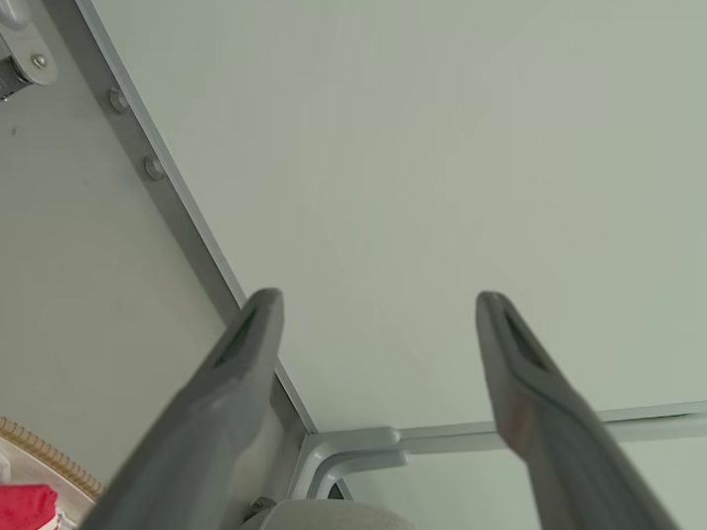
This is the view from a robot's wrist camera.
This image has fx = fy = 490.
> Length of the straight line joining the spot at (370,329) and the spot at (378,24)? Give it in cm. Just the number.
43.1
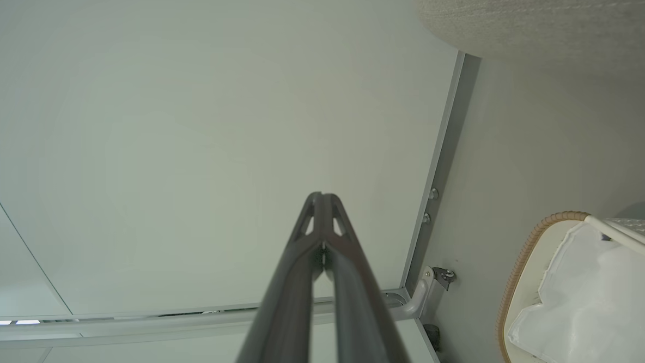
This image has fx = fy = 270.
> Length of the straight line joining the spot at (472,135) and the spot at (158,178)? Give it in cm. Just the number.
81.5
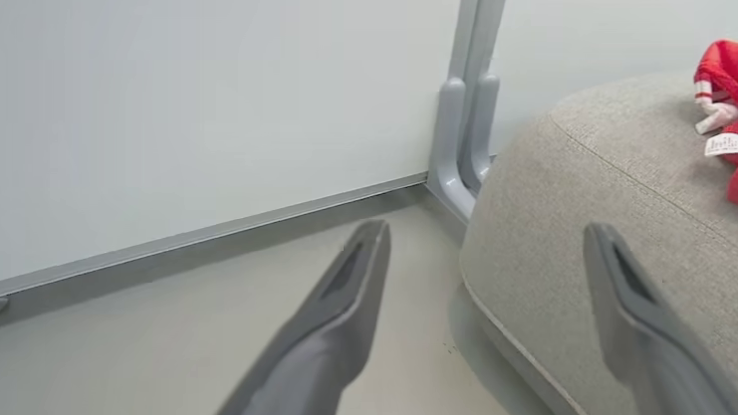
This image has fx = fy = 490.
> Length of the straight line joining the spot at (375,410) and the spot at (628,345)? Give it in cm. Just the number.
50.9
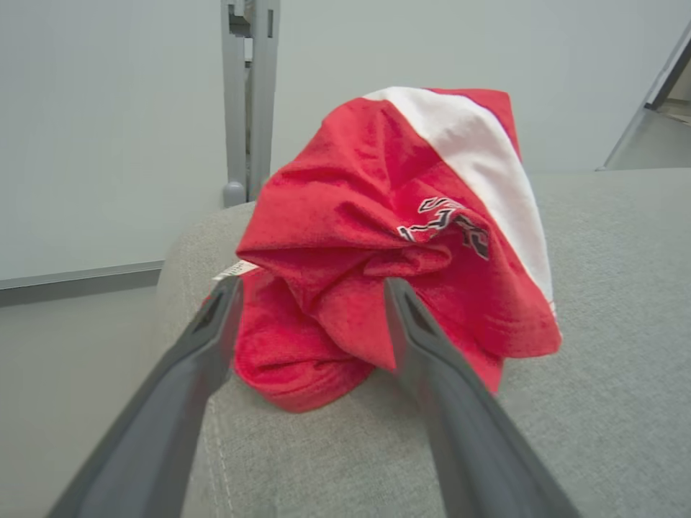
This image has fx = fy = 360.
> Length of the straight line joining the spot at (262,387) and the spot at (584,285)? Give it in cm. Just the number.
27.3
